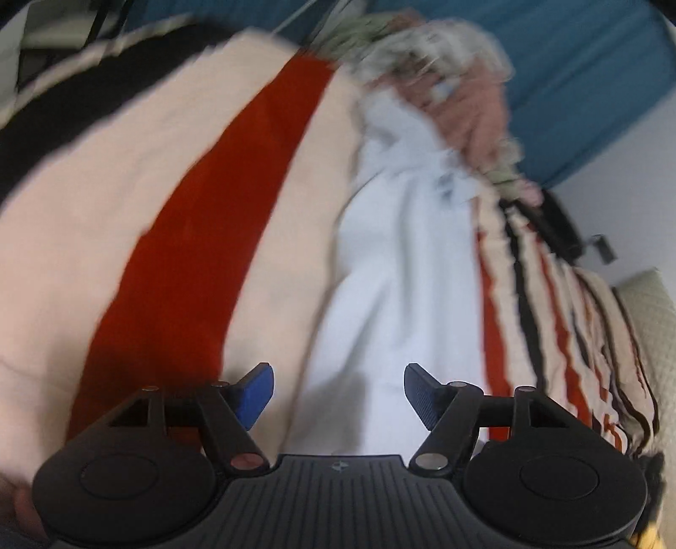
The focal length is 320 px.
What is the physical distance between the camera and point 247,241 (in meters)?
0.233

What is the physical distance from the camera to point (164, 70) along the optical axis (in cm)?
24.7

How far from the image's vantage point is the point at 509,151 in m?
1.420

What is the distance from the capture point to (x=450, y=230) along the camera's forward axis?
43.9 cm

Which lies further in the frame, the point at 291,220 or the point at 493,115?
the point at 493,115

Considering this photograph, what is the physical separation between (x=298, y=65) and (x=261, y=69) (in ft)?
0.328

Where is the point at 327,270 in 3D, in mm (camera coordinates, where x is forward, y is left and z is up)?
(266, 12, 20)

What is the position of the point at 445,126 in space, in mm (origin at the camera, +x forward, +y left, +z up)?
(995, -382, 616)

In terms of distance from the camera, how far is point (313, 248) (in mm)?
269

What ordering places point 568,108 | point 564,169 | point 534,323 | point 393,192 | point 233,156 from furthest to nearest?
point 564,169 → point 568,108 → point 534,323 → point 393,192 → point 233,156

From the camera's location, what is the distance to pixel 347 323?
247 mm

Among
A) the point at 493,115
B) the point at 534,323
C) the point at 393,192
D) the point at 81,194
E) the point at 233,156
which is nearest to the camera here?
the point at 81,194

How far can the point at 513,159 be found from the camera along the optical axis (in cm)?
146.3

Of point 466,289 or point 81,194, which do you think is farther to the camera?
point 466,289

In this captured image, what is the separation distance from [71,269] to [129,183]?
3.28 inches

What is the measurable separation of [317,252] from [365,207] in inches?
4.00

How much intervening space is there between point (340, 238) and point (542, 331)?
1.805 feet

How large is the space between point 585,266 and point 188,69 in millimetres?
2015

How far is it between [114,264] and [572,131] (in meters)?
2.291

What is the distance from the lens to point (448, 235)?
42.6cm

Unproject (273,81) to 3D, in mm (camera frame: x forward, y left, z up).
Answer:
(373, 99, 307)

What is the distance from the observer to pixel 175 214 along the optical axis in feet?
0.671

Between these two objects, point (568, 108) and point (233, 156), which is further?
point (568, 108)
